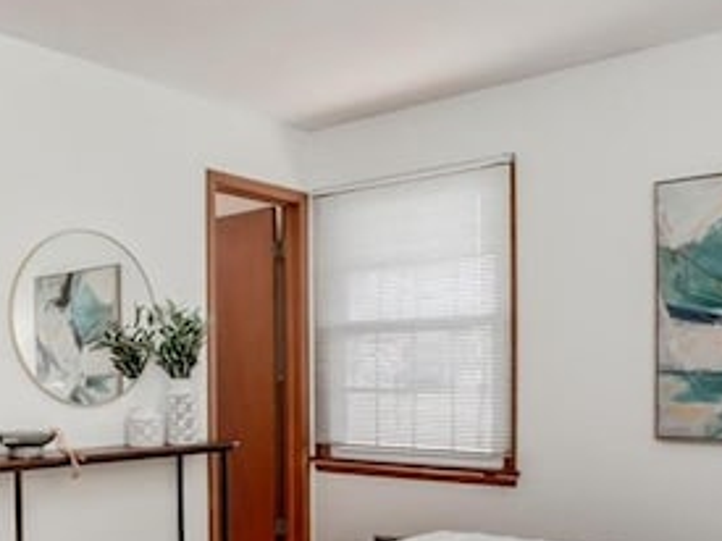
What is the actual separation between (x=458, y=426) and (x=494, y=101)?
1.49 meters

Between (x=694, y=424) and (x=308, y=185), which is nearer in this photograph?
(x=694, y=424)

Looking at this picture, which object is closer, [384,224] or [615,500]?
[615,500]

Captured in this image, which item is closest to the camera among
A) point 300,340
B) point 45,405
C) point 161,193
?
point 45,405

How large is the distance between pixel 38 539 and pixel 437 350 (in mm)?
1989

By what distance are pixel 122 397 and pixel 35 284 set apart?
0.63 meters

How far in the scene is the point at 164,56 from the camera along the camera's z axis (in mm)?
3461

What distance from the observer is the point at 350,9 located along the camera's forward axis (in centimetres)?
309

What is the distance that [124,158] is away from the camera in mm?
3607

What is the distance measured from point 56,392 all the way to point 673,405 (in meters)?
2.41

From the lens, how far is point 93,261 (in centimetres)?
340

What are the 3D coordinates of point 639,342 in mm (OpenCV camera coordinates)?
(1091, 303, 3507)

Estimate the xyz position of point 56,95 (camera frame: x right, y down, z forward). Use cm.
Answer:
(-124, -71, 335)

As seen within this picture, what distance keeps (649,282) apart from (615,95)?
0.78 m

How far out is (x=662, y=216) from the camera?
349 cm

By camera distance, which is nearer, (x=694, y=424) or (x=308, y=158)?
(x=694, y=424)

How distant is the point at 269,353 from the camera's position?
4.55m

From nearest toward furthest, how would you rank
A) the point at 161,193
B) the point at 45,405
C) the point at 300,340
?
1. the point at 45,405
2. the point at 161,193
3. the point at 300,340

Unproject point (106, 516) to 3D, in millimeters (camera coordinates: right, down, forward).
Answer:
(-1076, 1037, 3344)

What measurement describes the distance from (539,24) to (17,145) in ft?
6.65

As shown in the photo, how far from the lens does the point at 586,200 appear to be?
3.69m

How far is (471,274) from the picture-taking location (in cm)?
398

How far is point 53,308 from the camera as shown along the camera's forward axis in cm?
322
